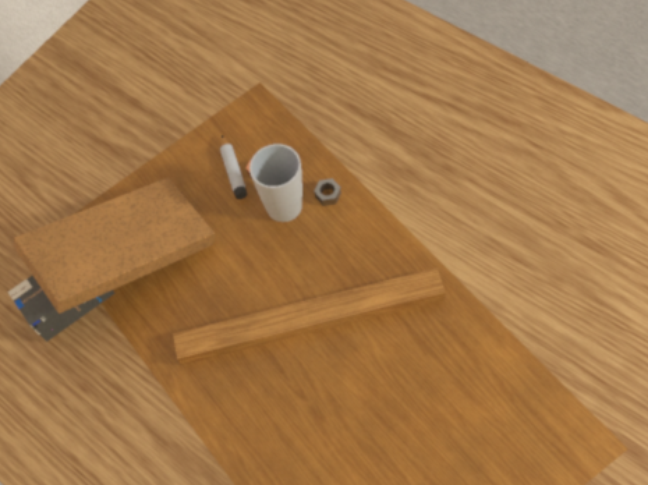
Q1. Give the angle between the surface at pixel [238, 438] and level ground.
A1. 0°

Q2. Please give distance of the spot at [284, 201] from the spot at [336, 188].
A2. 7.4 cm

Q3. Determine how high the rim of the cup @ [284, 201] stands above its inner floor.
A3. 7.5 cm

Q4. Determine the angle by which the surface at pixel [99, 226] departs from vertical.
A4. 69°

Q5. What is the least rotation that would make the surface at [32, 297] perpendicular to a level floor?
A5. 90°

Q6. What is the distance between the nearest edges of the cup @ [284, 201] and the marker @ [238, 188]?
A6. 2.3 cm

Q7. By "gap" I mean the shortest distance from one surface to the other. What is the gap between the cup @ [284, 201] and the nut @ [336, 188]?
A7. 1.5 cm

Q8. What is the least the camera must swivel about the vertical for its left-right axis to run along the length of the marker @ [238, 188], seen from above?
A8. 72°

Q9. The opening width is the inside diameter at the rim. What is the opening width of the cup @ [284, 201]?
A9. 4.9 cm

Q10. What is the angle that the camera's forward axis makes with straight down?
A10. 28°

